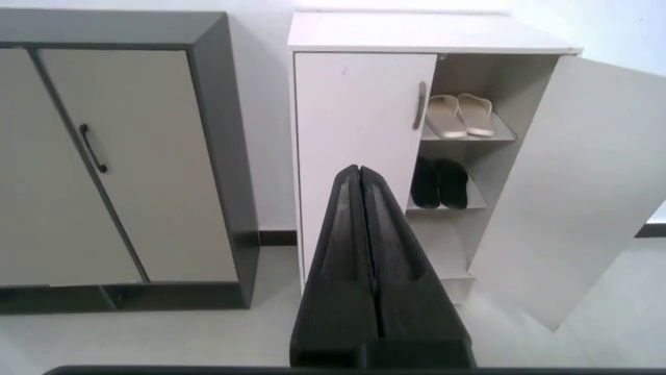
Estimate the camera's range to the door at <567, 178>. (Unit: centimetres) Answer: Around 64.9 centimetres.
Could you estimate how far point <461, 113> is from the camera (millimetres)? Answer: Point <461, 113> sits about 769 millimetres away.
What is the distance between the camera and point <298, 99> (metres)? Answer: I'd say 0.604 metres.
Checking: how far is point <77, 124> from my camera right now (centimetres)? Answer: I'd say 62.6 centimetres.
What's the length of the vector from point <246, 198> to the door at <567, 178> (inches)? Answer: About 29.1 inches.
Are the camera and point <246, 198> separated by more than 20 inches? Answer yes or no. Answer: Yes.
